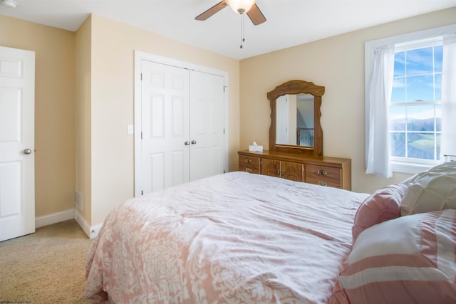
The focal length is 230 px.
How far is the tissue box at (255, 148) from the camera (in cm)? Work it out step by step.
Edge pixels: (248, 148), (263, 148)
Real span: about 24.5 cm
Apparent span = 263 - 248 = 15 px
Depth = focal length * real span / apparent span = 230 * 24.5 / 15 = 375.7 cm
